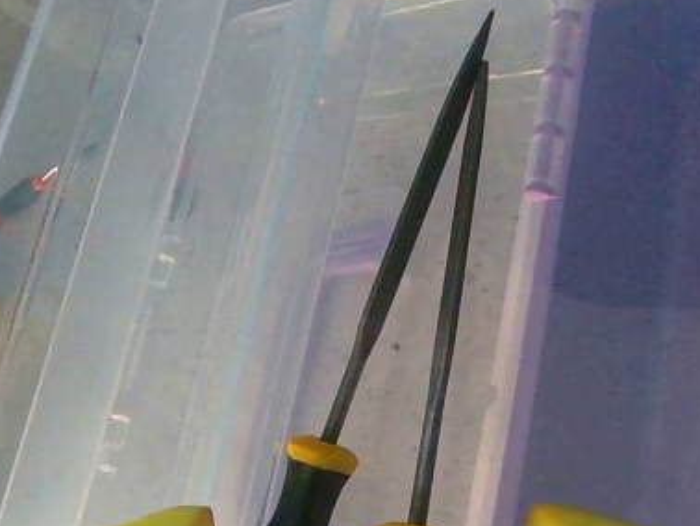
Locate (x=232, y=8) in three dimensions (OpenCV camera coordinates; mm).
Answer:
(-32, -69, 199)

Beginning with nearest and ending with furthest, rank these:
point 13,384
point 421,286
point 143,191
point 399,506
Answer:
point 143,191 → point 13,384 → point 399,506 → point 421,286

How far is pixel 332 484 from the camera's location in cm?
16.2

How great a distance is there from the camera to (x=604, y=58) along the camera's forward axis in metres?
0.249

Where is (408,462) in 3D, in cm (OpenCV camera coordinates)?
(2.0, 6.8, 24.5)

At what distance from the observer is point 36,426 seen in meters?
0.164

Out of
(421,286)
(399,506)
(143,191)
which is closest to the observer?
(143,191)

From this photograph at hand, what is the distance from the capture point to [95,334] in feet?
0.567

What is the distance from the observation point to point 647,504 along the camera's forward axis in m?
0.196

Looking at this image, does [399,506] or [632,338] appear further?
[399,506]

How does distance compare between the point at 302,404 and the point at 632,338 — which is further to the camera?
the point at 302,404

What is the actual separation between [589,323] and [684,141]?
2.49 inches

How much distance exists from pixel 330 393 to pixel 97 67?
13.9 centimetres

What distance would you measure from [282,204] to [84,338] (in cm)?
6.6

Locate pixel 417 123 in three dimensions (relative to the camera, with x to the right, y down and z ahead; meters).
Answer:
(0.027, -0.056, 0.290)

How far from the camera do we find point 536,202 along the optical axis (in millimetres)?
174

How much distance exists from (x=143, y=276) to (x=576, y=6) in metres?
0.127

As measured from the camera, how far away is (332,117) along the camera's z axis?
0.151m

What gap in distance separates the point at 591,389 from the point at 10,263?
0.176 m

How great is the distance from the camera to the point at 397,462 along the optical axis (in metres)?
0.247

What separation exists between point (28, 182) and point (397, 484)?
152mm

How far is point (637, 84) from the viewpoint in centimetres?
23.8

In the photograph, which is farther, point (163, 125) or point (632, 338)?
point (632, 338)
